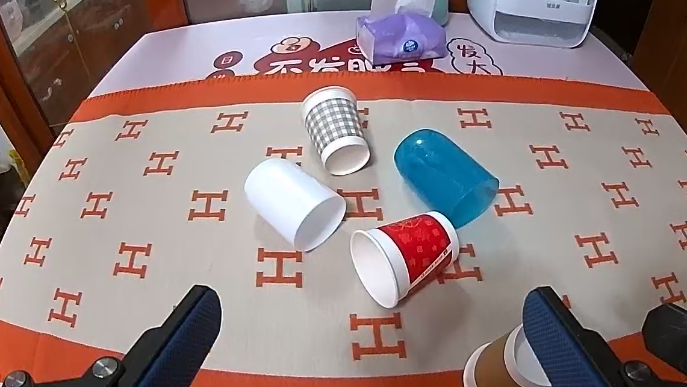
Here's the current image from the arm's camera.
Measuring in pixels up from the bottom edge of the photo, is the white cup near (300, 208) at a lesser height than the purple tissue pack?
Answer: yes
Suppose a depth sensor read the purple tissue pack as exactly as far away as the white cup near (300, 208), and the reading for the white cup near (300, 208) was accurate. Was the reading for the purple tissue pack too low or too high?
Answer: too low
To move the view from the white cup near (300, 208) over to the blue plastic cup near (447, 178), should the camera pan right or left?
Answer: right
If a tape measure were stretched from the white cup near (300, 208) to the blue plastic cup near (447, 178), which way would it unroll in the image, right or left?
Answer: right
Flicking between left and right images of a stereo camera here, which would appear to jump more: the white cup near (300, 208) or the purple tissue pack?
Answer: the white cup
